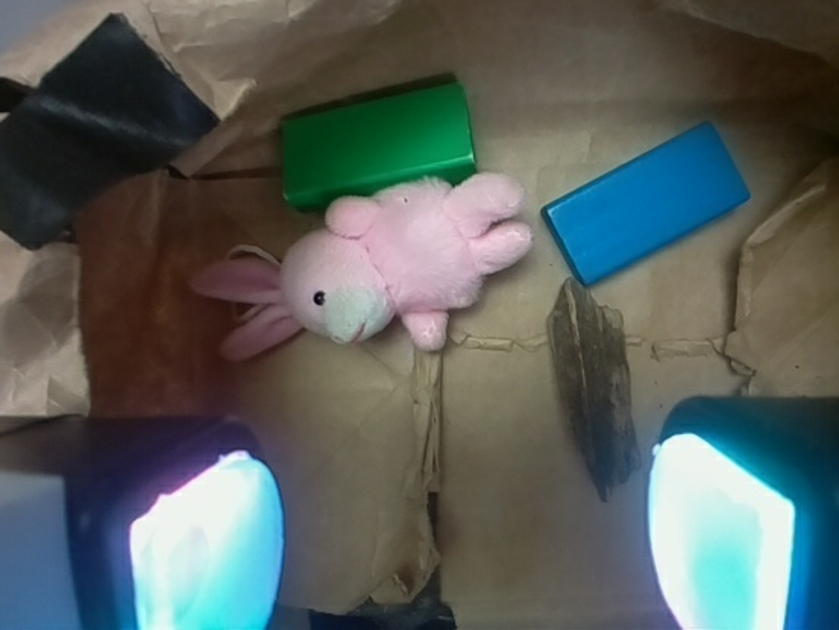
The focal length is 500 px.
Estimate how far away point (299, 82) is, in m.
0.149
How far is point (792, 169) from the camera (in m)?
0.167
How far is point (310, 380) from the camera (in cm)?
18.1
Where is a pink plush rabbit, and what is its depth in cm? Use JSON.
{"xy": [378, 267], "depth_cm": 14.8}
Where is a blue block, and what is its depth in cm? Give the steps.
Position in the image: (645, 201)
Endpoints: (560, 250), (731, 159)
Apparent size = √((731 − 560)² + (250 − 159)²) = 194 px
True size ≈ 6.3 cm
Distance = focal length × true size ÷ apparent size = 500 × 6.3 ÷ 194 = 16.2 cm
